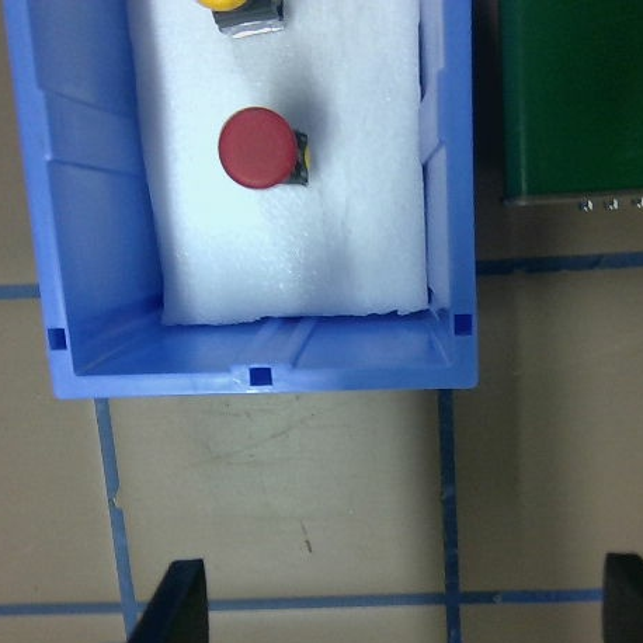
Moving sideways at a steady speed, the blue bin @ (110, 344) would exit the picture slowest by heading which way, right or left?
A) right B) left
A) right
For the quickest grab of the blue bin @ (110, 344), should the gripper parked at the right or left edge of the picture be used?
A) right B) left
B) left
